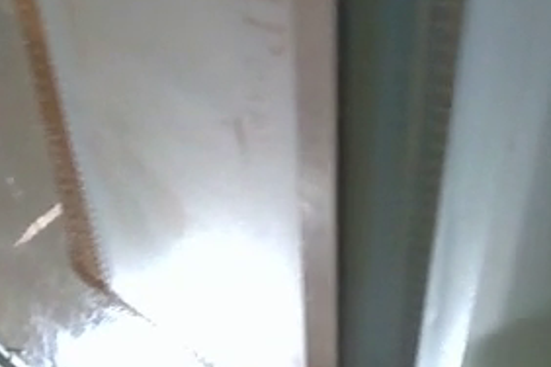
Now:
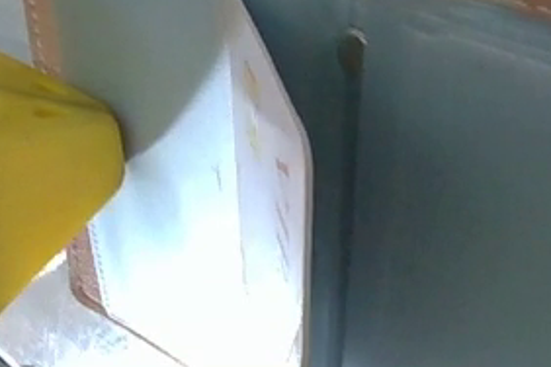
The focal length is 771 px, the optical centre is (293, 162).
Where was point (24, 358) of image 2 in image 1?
[9, 340]
